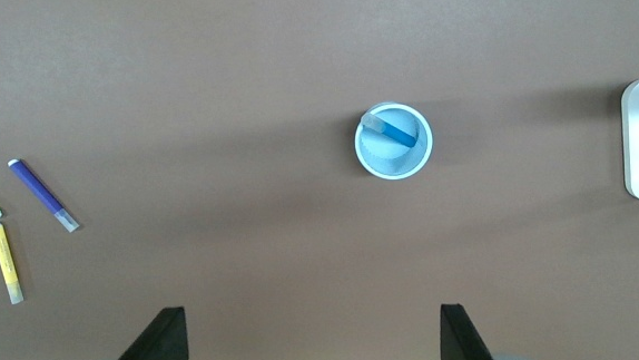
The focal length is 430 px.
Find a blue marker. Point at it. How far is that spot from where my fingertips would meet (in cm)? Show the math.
Where the fingertips would meet: pixel (313, 312), depth ≈ 16.4 cm
Blue marker: pixel (19, 167), depth ≈ 62.0 cm
Ahead = object depth − fingertip depth = 62.0 − 16.4 = 45.6 cm
Right of the fingertips ≈ -45.8 cm
Down from the fingertips ≈ -4.2 cm
Total distance = √(ahead² + right² + down²) = √(45.6² + (-45.8)² + (-4.2)²) = 64.8 cm
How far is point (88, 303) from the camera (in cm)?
67.7
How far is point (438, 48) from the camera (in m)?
0.574
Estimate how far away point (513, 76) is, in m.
0.578
